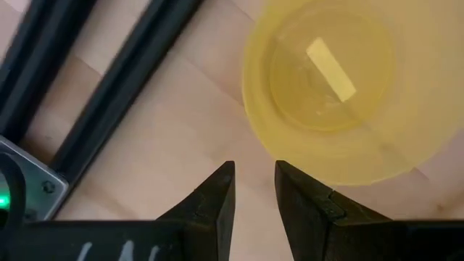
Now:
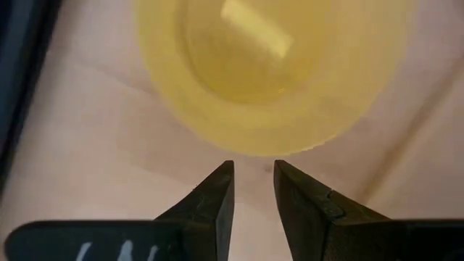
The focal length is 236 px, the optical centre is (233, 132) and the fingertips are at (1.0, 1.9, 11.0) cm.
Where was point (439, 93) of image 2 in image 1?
out of view
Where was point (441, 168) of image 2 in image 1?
out of view
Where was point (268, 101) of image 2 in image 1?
[325, 132]
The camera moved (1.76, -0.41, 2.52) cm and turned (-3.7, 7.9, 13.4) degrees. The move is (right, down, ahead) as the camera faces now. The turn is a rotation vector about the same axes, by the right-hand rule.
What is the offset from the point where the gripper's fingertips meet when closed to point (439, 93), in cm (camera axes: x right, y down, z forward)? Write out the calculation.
In image 1: out of view, so can't triangulate
Depth ≈ 16.5 cm
Right of the camera ≈ 14.6 cm
Down from the camera ≈ -2.8 cm
From the fingertips = (right, down, depth) - fingertips = (14.6, -2.8, 16.5) - (1.0, 1.9, 11.0) = (13.6, -4.7, 5.5) cm
Is that point where the fingertips would close? no
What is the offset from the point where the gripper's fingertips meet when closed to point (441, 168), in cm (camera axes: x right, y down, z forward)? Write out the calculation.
In image 1: out of view, so can't triangulate
Depth ≈ 19.0 cm
Right of the camera ≈ 17.0 cm
Down from the camera ≈ 2.9 cm
From the fingertips = (right, down, depth) - fingertips = (17.0, 2.9, 19.0) - (1.0, 1.9, 11.0) = (16.0, 1.0, 8.0) cm
Is that point where the fingertips would close? no
